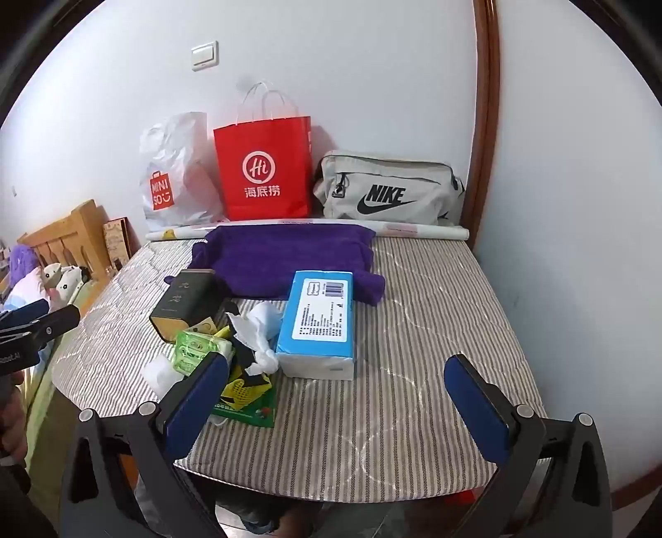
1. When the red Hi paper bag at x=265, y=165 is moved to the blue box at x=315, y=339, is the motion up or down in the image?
down
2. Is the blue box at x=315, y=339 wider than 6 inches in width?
no
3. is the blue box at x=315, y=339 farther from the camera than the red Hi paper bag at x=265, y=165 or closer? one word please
closer
